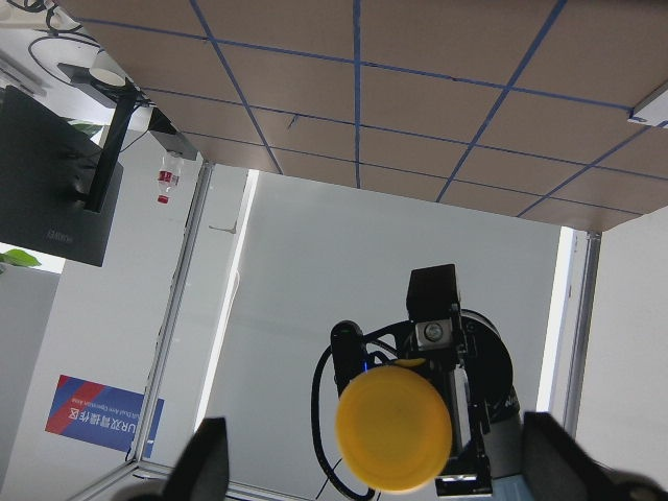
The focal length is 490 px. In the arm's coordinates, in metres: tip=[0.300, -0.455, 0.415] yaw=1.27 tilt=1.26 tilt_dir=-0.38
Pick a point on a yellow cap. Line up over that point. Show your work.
Yellow cap: pixel (392, 416)
Going straight down, the gripper lands: above the picture
Error right in the picture ≈ 0.010 m
Error up in the picture ≈ -0.027 m
Picture right, in the arm's axes = (cos(yaw), sin(yaw)) = (cos(1.27), sin(1.27)) = (0.296, 0.955)
Picture up, in the arm's axes = (-sin(yaw), cos(yaw)) = (-0.955, 0.296)
Move = error right × picture right + error up × picture up = 0.010 × (0.296, 0.955) + (-0.027) × (-0.955, 0.296) = (0.029, 0.002) m
Target = tip + move = (0.300, -0.455) + (0.029, 0.002) = (0.329, -0.453) m
Length of the move = √(0.029² + 0.002²) = 0.029 m
Lined up to begin with (within 0.02 m)? 0.029 ≥ 0.02, so no
